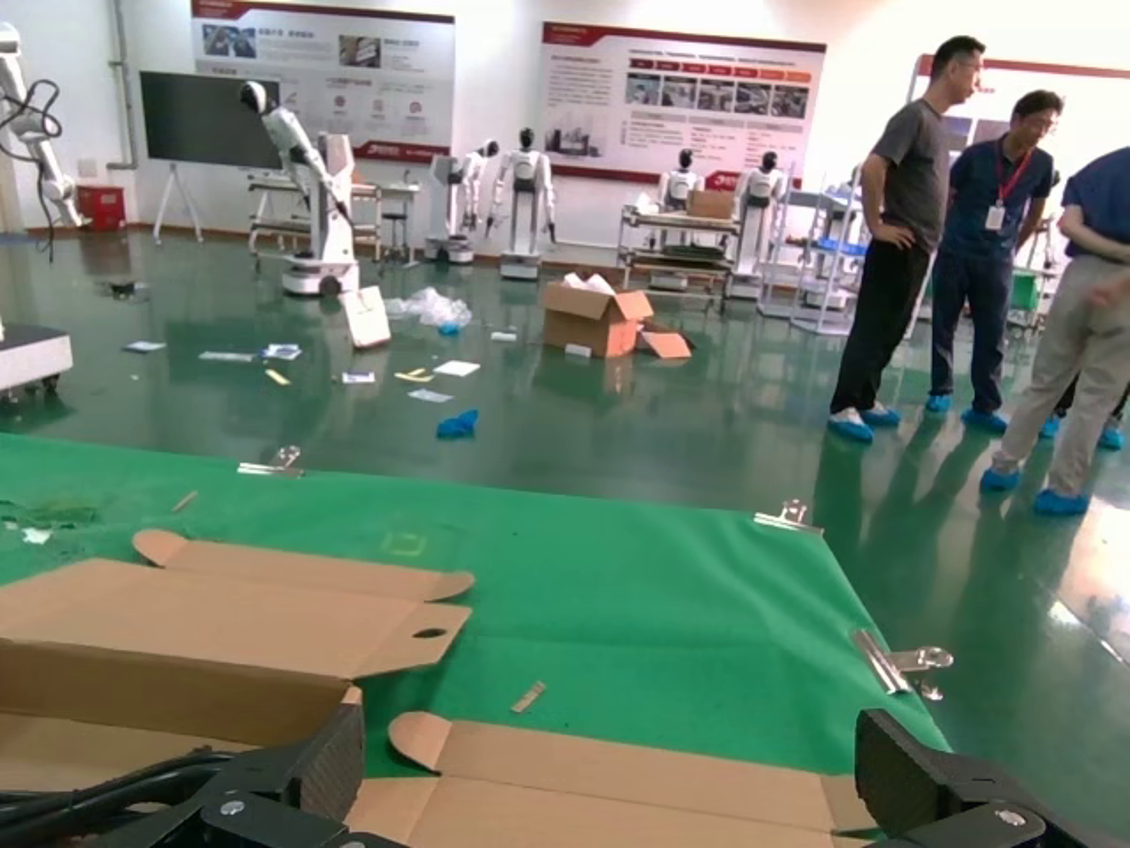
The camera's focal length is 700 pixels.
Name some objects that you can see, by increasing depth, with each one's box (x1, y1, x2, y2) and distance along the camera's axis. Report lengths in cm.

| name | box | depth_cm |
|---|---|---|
| brown cardboard box | [348, 712, 874, 848] | 40.7 |
| open cardboard box | [0, 532, 471, 791] | 41.9 |
| metal binder clip | [853, 629, 953, 701] | 54.0 |
| metal binder clip | [238, 445, 304, 477] | 85.0 |
| white humanoid robot | [0, 21, 85, 394] | 271.5 |
| brown cardboard box | [542, 283, 653, 359] | 426.7 |
| small cardboard scrap | [641, 330, 692, 360] | 465.8 |
| white humanoid robot | [240, 81, 358, 297] | 535.8 |
| white humanoid robot | [731, 152, 786, 297] | 574.5 |
| wall poster board | [540, 23, 826, 189] | 593.1 |
| brown cardboard box | [687, 189, 734, 221] | 596.8 |
| wall poster board | [191, 0, 456, 163] | 613.2 |
| white humanoid robot | [487, 127, 556, 279] | 618.4 |
| white humanoid robot | [426, 140, 500, 265] | 629.9 |
| red box | [78, 186, 125, 231] | 644.4 |

